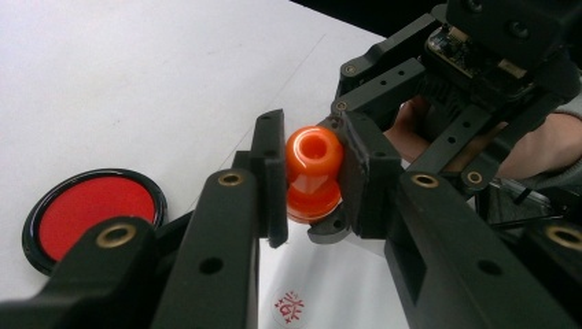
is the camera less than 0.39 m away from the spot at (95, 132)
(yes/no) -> yes
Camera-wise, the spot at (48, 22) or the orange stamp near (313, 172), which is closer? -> the orange stamp near (313, 172)
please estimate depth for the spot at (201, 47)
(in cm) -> 31.5 cm
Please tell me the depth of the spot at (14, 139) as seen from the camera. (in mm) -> 195 mm
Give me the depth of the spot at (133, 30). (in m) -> 0.309 m
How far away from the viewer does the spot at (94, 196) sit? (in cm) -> 16.9 cm
